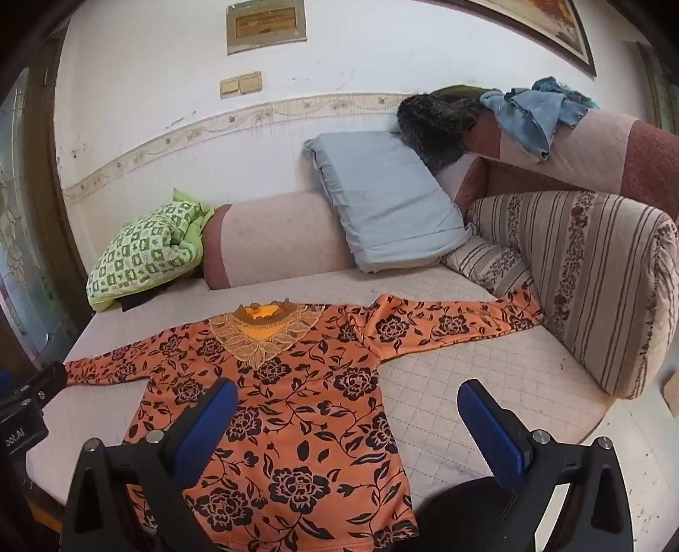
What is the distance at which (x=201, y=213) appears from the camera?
894mm

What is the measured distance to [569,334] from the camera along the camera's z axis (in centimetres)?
38.7

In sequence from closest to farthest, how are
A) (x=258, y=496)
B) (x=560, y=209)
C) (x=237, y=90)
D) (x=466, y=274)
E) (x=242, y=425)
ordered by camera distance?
(x=258, y=496), (x=242, y=425), (x=560, y=209), (x=466, y=274), (x=237, y=90)

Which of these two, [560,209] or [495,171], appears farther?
[495,171]

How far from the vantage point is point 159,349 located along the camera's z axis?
0.51m

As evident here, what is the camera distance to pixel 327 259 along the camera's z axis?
0.82 metres

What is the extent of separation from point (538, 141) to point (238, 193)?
103.1 cm

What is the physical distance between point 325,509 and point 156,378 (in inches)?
16.97

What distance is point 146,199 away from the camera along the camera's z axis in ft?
3.05

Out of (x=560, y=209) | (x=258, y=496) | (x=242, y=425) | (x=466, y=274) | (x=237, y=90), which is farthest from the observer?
(x=237, y=90)

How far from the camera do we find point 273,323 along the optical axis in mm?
588

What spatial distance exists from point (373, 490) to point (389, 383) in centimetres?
19.0

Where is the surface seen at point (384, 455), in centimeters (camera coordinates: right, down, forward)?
(5.9, 23.4, 28.9)

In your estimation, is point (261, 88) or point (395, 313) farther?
point (261, 88)

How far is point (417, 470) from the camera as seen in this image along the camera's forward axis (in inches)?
10.59

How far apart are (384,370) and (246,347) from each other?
0.29m

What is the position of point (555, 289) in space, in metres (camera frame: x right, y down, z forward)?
(0.478, 0.018, 0.447)

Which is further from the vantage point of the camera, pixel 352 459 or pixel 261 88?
pixel 261 88

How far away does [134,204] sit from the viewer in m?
0.93

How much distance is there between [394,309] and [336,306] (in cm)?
13.9

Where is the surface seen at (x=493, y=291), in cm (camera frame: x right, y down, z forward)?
(39.9, 3.4, 60.6)

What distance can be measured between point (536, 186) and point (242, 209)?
931 millimetres

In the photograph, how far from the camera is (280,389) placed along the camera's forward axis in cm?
41.8
